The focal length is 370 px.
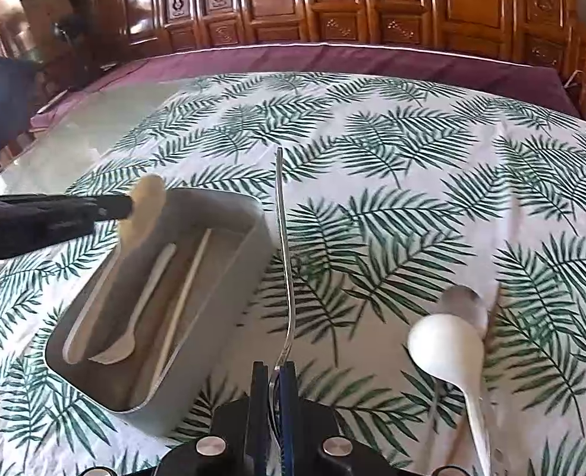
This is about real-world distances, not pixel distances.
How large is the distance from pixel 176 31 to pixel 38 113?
2.359 feet

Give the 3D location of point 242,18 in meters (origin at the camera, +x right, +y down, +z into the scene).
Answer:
(-0.183, -0.883, 1.262)

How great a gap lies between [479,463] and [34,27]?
2198mm

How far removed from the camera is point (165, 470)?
0.062 metres

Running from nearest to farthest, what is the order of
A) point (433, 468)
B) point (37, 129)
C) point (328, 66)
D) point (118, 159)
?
point (433, 468), point (118, 159), point (328, 66), point (37, 129)

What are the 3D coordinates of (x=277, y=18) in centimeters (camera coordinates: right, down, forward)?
(-4.5, -83.6, 120.9)

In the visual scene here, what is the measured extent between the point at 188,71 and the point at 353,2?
0.624 meters

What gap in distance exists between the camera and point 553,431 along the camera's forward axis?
18.5 centimetres

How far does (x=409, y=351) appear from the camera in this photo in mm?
252

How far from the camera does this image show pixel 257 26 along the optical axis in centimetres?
125.9

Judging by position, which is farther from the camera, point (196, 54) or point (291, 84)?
point (196, 54)

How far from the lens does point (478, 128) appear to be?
45.4cm

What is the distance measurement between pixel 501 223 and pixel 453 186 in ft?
0.229

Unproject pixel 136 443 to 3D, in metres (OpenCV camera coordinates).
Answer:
(-0.117, 0.152, 0.226)

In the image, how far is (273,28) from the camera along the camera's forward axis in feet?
4.073

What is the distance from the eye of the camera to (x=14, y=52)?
131.0cm

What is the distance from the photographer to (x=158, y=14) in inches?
54.80

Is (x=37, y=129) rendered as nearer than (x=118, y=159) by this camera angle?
No

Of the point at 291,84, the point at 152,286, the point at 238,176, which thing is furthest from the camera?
the point at 291,84

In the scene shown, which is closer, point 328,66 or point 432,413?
point 432,413

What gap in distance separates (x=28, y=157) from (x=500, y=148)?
0.927 meters

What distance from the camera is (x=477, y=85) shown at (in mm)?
799

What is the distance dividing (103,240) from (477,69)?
40.12 inches
